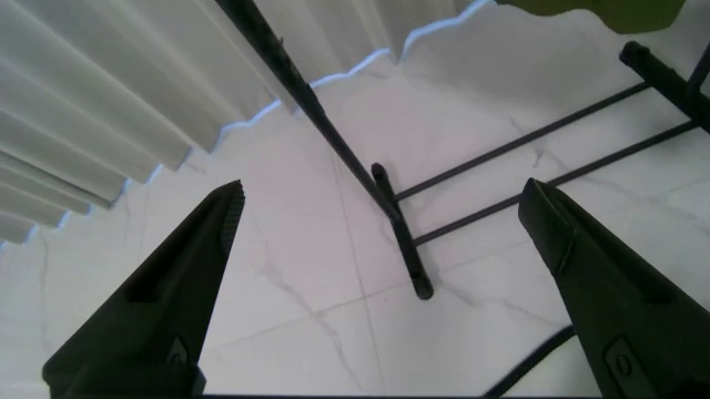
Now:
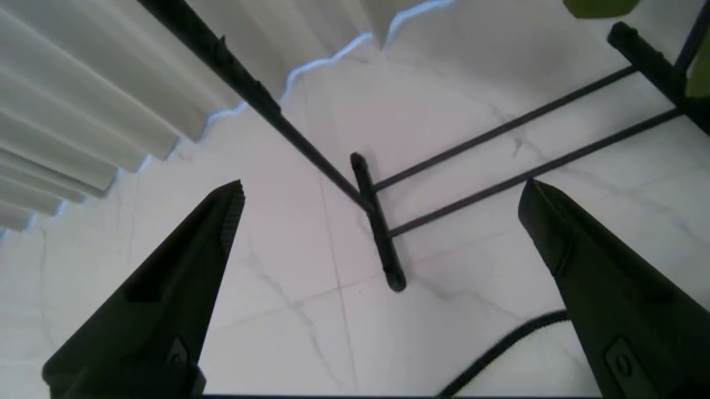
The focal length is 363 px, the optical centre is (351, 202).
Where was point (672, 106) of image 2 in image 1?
[687, 119]
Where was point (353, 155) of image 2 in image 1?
[374, 165]
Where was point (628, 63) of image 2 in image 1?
[641, 79]
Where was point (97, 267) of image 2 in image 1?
[102, 279]
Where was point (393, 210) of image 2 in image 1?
[416, 219]
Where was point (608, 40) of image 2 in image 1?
[620, 58]
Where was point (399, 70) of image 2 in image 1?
[416, 84]
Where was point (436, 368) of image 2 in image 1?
[468, 375]
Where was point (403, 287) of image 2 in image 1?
[430, 295]
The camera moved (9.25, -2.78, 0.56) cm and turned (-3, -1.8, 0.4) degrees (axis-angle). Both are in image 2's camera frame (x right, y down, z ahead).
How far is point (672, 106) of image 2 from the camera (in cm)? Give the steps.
Same point in image 1: (687, 119)
Lens distortion: small
Corrected for the turn = (687, 119) rotated by (3, 1.8, -0.4) degrees = (713, 93)
Disparity in x = 713 - 672 = 41 px
Pixels from centre = 713 - 351 = 362 px
Depth = (focal length · move right - pixels from centre · move ahead) / disparity = (363 · 9.25 - 362 · 0.56) / 41 = (3357.75 - 202.72) / 41 = 3155.03 / 41 = 77.0 cm
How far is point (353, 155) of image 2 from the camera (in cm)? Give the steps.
Same point in image 1: (374, 165)
Lens distortion: small
Corrected for the turn = (374, 165) rotated by (3, 1.8, -0.4) degrees = (385, 145)
Disparity in x = 385 - 353 = 32 px
Pixels from centre = 385 - 351 = 34 px
Depth = (focal length · move right - pixels from centre · move ahead) / disparity = (363 · 9.25 - 34 · 0.56) / 32 = (3357.75 - 19.04) / 32 = 3338.71 / 32 = 104.3 cm
